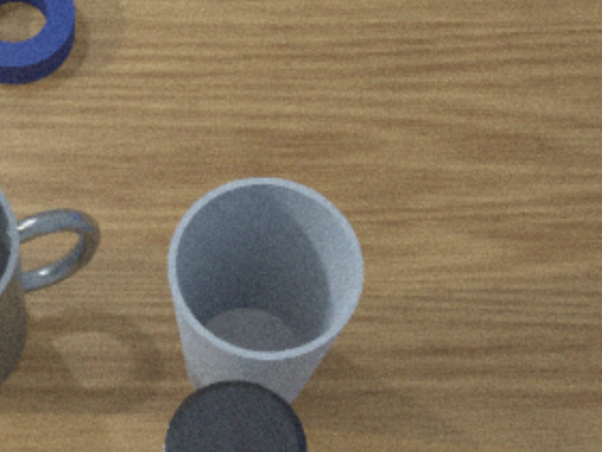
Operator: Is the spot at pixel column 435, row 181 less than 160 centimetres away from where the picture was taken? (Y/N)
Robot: Y
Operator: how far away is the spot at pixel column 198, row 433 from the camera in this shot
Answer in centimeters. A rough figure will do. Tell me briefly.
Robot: 76 centimetres from the camera.
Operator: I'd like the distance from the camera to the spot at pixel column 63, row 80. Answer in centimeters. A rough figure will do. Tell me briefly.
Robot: It's roughly 96 centimetres from the lens.
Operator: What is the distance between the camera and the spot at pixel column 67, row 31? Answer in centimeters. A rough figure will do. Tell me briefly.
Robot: 95 centimetres.
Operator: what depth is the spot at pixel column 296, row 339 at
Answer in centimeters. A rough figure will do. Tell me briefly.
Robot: Its depth is about 92 centimetres.
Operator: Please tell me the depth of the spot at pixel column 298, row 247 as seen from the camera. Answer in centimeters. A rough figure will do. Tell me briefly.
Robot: 86 centimetres or so.
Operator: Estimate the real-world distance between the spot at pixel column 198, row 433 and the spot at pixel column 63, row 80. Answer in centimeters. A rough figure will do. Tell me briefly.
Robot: About 26 centimetres apart.
